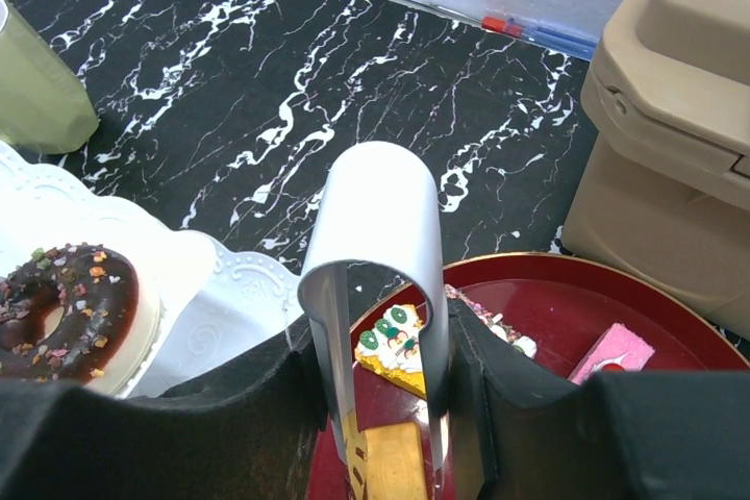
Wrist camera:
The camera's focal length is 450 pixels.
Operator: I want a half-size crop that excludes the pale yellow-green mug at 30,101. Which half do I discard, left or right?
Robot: left
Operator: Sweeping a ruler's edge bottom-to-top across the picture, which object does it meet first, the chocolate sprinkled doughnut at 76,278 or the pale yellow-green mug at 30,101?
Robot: the chocolate sprinkled doughnut
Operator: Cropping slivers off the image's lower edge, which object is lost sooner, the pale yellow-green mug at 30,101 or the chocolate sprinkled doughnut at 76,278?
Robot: the chocolate sprinkled doughnut
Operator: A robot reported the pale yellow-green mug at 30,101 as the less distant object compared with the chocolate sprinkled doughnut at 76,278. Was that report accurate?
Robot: no
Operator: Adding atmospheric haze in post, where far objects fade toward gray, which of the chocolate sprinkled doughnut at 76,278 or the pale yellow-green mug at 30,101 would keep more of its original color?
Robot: the chocolate sprinkled doughnut
